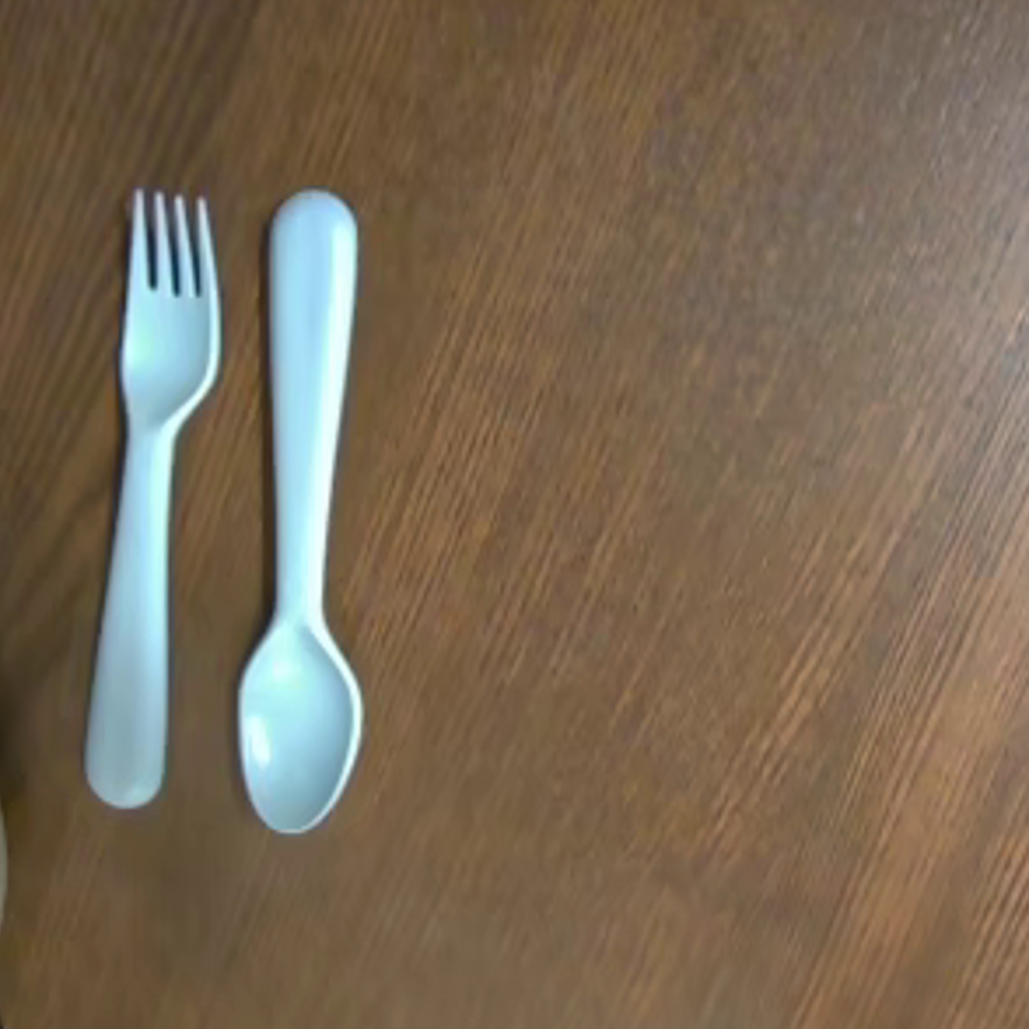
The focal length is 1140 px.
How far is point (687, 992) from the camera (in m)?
0.303
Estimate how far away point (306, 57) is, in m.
0.278
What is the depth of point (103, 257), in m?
0.292
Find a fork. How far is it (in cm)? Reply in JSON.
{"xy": [169, 358], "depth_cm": 28.9}
